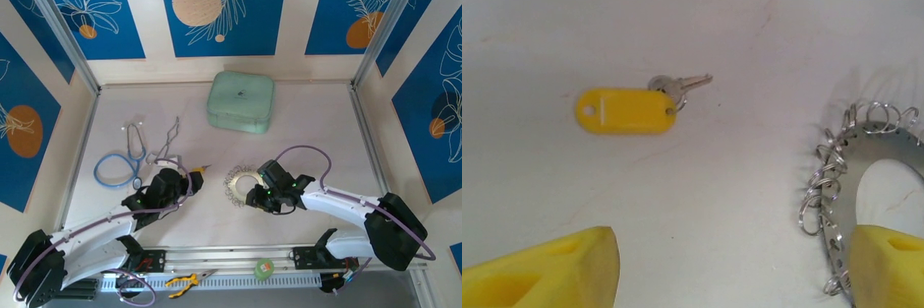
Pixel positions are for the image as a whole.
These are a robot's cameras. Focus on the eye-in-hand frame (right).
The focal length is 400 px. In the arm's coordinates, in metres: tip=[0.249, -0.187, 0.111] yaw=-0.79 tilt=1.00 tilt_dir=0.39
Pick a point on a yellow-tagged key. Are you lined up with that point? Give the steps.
Yellow-tagged key: at (625, 112)
Going straight down, the gripper lands at: (617, 265)
Offset right in the picture ~ -0.006 m
Offset up in the picture ~ 0.068 m
Picture right, in the arm's axes = (cos(yaw), sin(yaw)) = (cos(-0.79), sin(-0.79)) = (0.704, -0.710)
Picture up, in the arm's axes = (-sin(yaw), cos(yaw)) = (0.710, 0.704)
Move = offset right * picture right + offset up * picture up = -0.006 * (0.704, -0.710) + 0.068 * (0.710, 0.704) = (0.044, 0.052) m
Goal = tip + move = (0.249, -0.187) + (0.044, 0.052) = (0.293, -0.135) m
Length of the move = sqrt(0.044**2 + 0.052**2) = 0.068 m
Lined up (within 0.02 m)? 0.068 >= 0.02, so no
